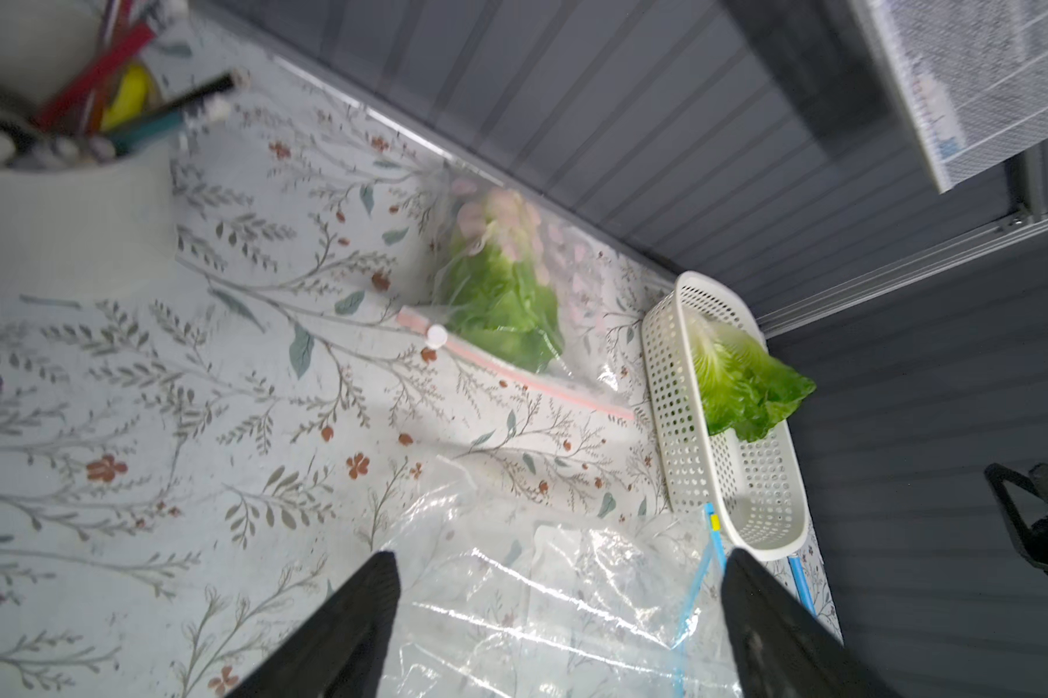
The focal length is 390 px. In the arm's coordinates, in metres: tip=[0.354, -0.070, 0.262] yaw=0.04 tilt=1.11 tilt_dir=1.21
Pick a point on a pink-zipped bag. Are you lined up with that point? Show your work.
Pink-zipped bag: pixel (520, 378)
Where the gripper would land if lowered straight down: (333, 577)
Offset right in the picture ≈ 0.104 m
Offset up in the picture ≈ 0.145 m
Picture right, in the arm's axes = (cos(yaw), sin(yaw)) = (cos(0.04), sin(0.04)) = (0.999, 0.040)
Picture up, in the arm's axes = (-sin(yaw), cos(yaw)) = (-0.040, 0.999)
Move = offset right * picture right + offset up * picture up = 0.104 * (0.999, 0.040) + 0.145 * (-0.040, 0.999) = (0.098, 0.149) m
Goal = tip + move = (0.354, -0.070) + (0.098, 0.149) = (0.452, 0.079) m
Length of the move = sqrt(0.098^2 + 0.149^2) = 0.178 m
Lined up (within 0.02 m)? 0.178 >= 0.02, so no
